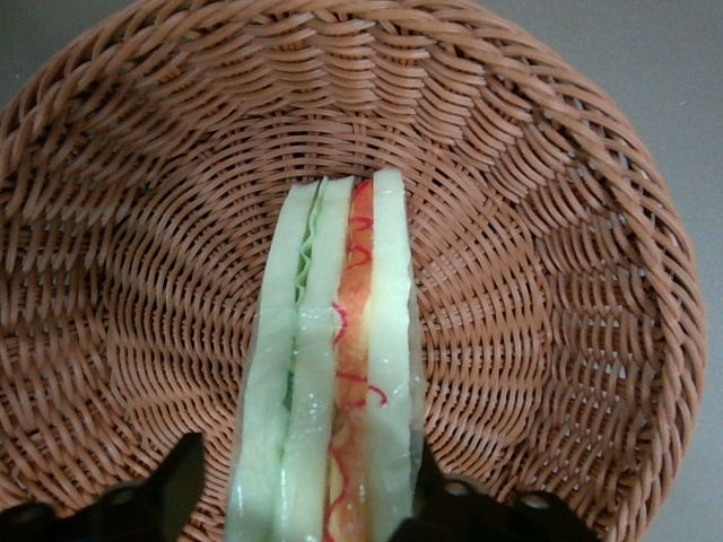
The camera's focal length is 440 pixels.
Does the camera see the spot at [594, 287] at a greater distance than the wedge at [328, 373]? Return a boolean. True
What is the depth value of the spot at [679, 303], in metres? Around 0.153 m.
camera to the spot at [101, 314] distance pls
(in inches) Around 8.3 in.
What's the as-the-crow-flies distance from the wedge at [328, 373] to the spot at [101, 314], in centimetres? Around 14.5 cm.
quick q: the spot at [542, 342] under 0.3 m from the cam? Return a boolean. True
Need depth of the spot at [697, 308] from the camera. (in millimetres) Around 152 mm.
